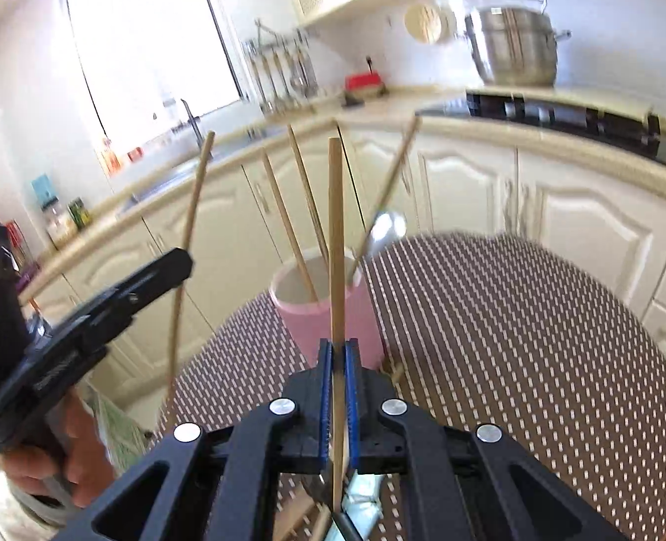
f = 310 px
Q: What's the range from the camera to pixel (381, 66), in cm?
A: 148.4 cm
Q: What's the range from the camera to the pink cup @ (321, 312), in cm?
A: 23.3 cm
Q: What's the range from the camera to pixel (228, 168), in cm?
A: 105.7 cm
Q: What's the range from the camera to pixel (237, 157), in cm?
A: 105.4 cm
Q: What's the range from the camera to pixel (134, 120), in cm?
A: 129.2 cm
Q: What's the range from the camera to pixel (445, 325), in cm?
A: 32.0 cm
